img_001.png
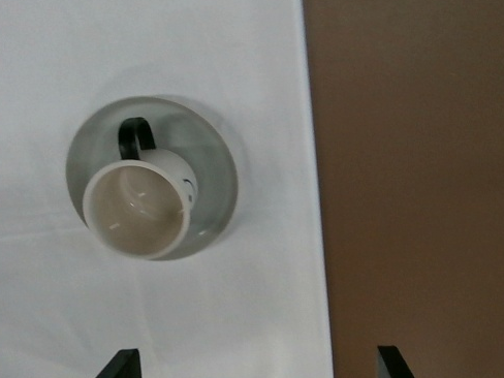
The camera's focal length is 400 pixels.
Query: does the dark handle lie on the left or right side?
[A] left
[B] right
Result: [A]
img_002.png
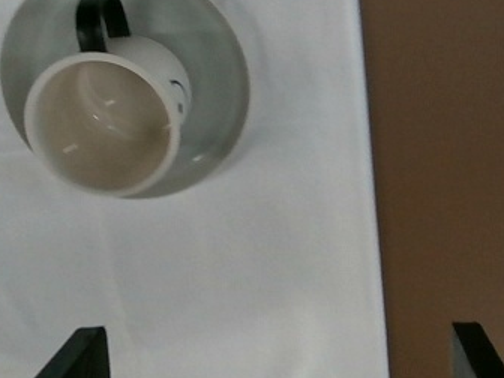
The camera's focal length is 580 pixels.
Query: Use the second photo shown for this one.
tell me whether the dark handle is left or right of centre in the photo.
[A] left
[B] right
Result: [A]
